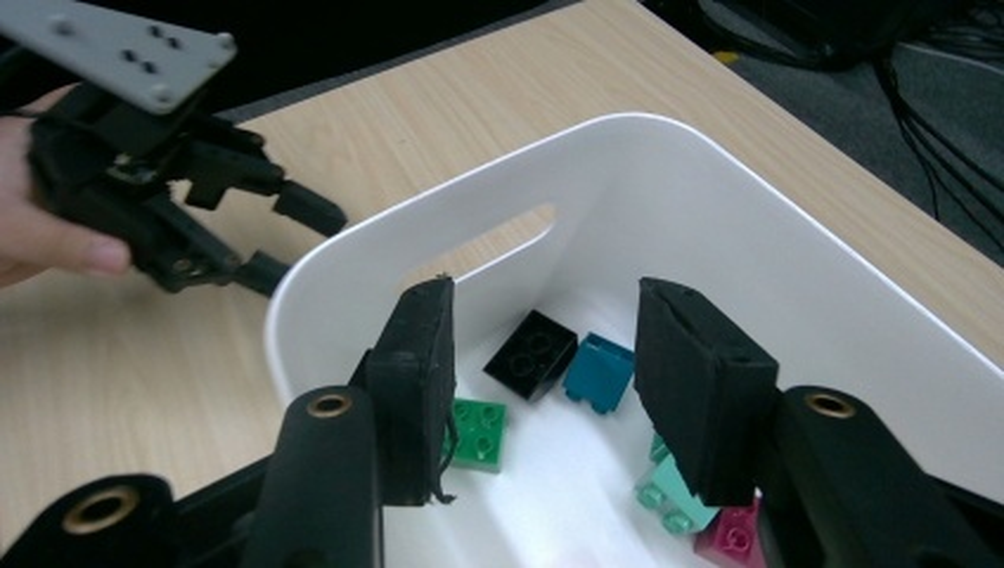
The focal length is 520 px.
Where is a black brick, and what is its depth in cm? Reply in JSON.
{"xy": [533, 353], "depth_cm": 28.4}
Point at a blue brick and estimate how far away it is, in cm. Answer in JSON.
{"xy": [600, 375], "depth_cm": 27.8}
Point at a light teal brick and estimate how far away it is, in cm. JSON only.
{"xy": [671, 491], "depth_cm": 23.8}
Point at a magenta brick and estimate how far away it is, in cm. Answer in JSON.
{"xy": [732, 533], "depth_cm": 22.8}
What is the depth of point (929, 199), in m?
1.242
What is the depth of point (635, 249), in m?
0.264
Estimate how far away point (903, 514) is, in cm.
5.0
